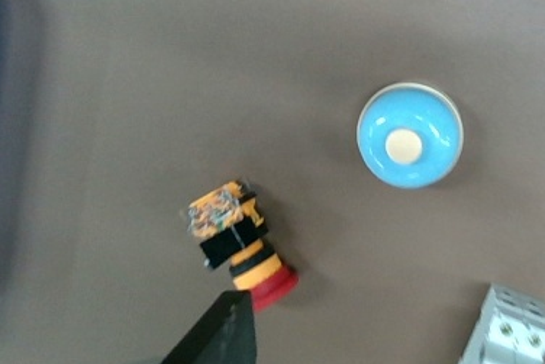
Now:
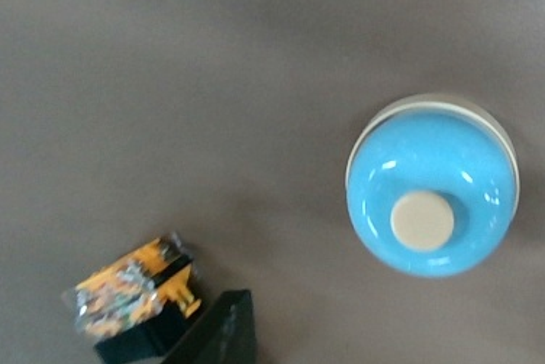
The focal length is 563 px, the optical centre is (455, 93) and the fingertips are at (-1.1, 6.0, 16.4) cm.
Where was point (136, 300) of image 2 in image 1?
[227, 212]
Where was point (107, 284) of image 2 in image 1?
[209, 203]
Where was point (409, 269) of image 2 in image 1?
[395, 182]
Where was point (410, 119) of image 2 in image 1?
[395, 93]
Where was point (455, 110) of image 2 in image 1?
[422, 88]
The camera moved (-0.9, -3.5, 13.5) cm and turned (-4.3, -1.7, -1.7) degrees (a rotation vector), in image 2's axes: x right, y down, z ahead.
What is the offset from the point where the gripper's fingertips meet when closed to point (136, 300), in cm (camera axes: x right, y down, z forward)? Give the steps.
Match in image 1: (227, 212)
Lens distortion: small
Corrected for the turn = (227, 212) rotated by (4.3, 1.7, 1.7) degrees = (246, 161)
Disparity in y = 161 - 300 = -139 px
Pixels from centre = 161 - 93 = 68 px
Depth = (focal length * move down - pixels from centre * move ahead) / disparity = (563 * (-3.5) - 68 * 13.5) / (-139) = (-1970.5 - 918) / (-139) = -2888.5 / (-139) = 20.8 cm
Right of the camera ≈ -11.9 cm
Down from the camera ≈ 7.8 cm
From the fingertips = (right, down, depth) - fingertips = (-11.9, 7.8, 20.8) - (-1.1, 6.0, 16.4) = (-10.8, 1.8, 4.4) cm
Between the fingers? no
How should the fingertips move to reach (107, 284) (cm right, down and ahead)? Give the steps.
Match in image 1: (209, 203)
Lens distortion: small
Corrected for the turn = (209, 203) rotated by (4.3, 1.7, 1.7) degrees = (229, 152)
Disparity in y = 152 - 284 = -132 px
Pixels from centre = 152 - 93 = 59 px
Depth = (focal length * move down - pixels from centre * move ahead) / disparity = (563 * (-3.5) - 59 * 13.5) / (-132) = (-1970.5 - 796.5) / (-132) = -2767 / (-132) = 21.0 cm
Right of the camera = (x - centre x) * depth / focal length = (107 - 455) * 21.0 / 563 = -13.0 cm
Down from the camera = (y - centre y) * depth / focal length = (284 - 93) * 21.0 / 563 = 7.1 cm
From the fingertips = (right, down, depth) - fingertips = (-13.0, 7.1, 21.0) - (-1.1, 6.0, 16.4) = (-11.9, 1.1, 4.6) cm
Between the fingers? no
